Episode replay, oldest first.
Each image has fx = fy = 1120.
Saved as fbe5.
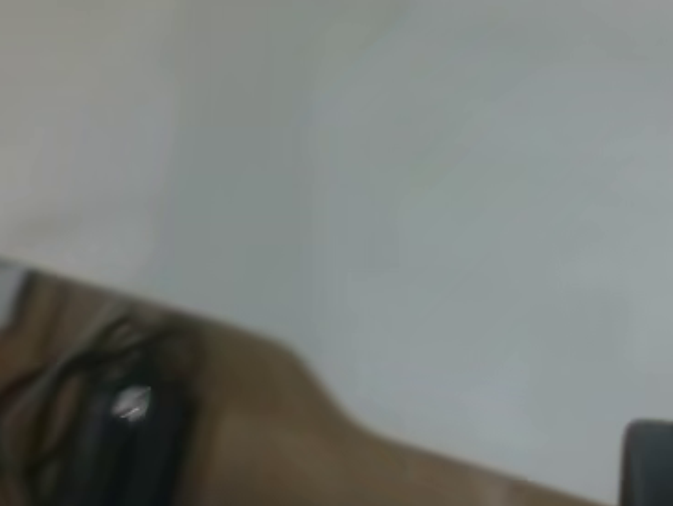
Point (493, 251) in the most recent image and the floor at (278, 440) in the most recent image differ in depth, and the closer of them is point (493, 251) in the most recent image.
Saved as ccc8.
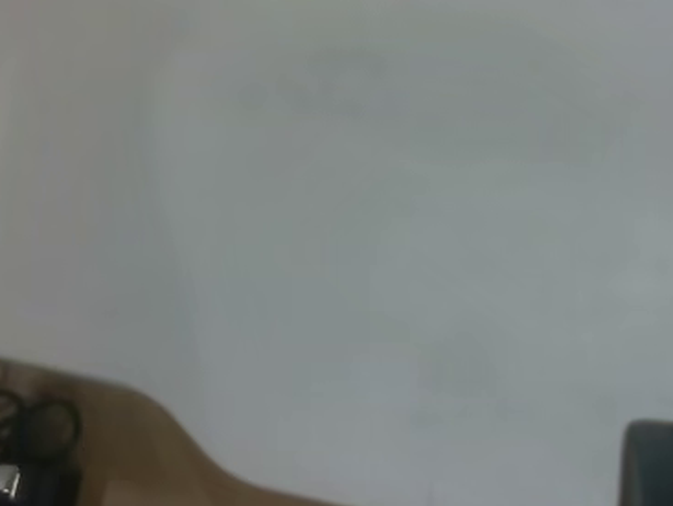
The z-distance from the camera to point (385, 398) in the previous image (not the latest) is 44.5 centimetres.
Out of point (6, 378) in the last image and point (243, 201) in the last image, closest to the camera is point (243, 201) in the last image.
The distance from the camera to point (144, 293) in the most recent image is 44.8 centimetres.
